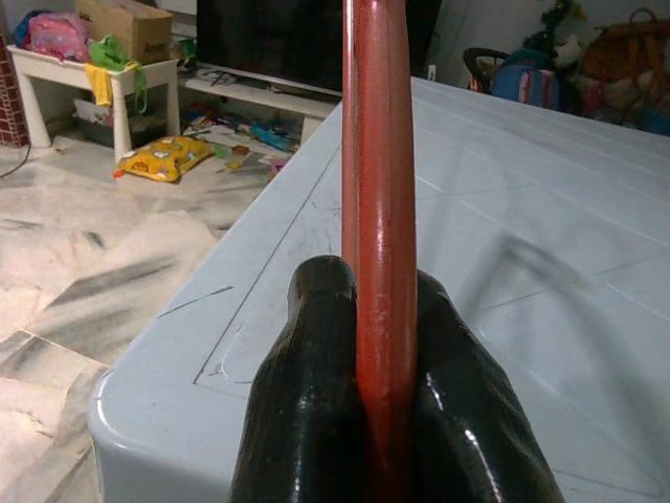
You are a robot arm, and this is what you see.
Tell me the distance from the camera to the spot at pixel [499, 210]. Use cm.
around 32.2 centimeters
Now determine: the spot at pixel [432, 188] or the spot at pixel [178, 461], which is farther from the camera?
the spot at pixel [432, 188]
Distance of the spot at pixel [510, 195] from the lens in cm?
around 35.4 centimeters
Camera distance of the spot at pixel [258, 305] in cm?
around 18.3 centimeters
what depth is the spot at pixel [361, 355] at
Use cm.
around 6.1 centimeters
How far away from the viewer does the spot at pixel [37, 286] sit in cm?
around 119.6 centimeters
